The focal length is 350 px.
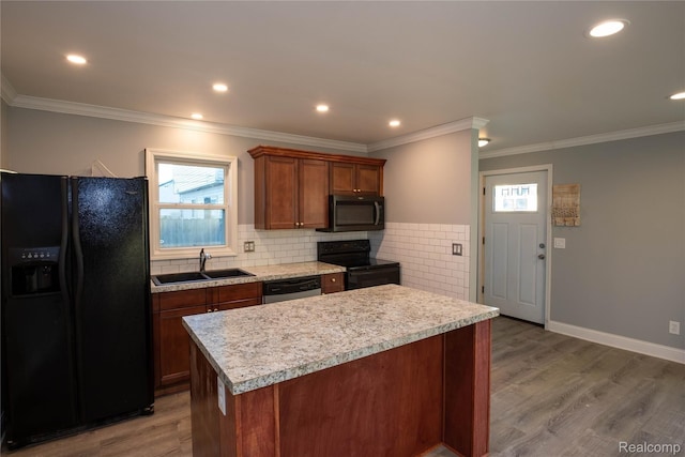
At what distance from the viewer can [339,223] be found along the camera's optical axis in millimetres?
4062

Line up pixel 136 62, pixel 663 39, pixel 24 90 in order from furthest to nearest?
pixel 24 90 → pixel 136 62 → pixel 663 39

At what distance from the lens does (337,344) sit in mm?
1497

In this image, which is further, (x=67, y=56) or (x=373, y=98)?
(x=373, y=98)

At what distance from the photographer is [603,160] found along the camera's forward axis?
4.00 meters

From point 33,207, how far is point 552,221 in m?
5.06

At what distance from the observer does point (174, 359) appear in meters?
2.89

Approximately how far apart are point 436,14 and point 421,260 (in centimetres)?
272

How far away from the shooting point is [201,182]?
362cm

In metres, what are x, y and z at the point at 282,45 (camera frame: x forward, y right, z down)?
(1.94, -0.33, -1.00)

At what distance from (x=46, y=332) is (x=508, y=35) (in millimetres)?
3252

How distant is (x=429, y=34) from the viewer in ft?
5.98

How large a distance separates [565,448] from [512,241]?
122 inches

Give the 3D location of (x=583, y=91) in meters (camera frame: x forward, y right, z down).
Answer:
(2.62, 1.78, -1.01)

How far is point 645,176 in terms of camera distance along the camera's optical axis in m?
3.71

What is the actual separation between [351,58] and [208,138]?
2.05 m

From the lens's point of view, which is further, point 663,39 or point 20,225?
point 20,225

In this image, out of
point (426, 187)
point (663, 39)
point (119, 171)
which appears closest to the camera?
point (663, 39)

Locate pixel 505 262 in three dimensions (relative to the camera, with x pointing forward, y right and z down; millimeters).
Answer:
(5012, 2305, 484)

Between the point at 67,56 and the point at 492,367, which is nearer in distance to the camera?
the point at 67,56

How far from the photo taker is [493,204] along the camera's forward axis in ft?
16.9

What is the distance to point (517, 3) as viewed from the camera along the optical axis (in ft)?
5.06

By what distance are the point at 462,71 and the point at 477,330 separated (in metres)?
1.61
